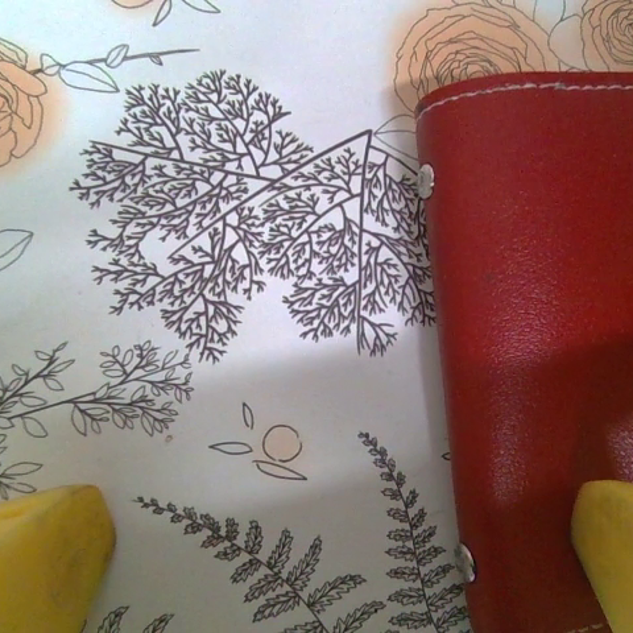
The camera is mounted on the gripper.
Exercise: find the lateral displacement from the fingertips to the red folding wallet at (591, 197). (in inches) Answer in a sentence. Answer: The horizontal offset in the image from the tool tip to the red folding wallet at (591, 197) is 1.7 inches to the right.
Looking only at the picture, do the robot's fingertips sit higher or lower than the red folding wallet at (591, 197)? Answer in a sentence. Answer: In the picture, the robot's fingertips appear lower than the red folding wallet at (591, 197).
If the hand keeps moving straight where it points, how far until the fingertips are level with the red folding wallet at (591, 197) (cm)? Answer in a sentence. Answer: The along-axis distance from the fingertips to the red folding wallet at (591, 197) works out to 2.6 centimeters.
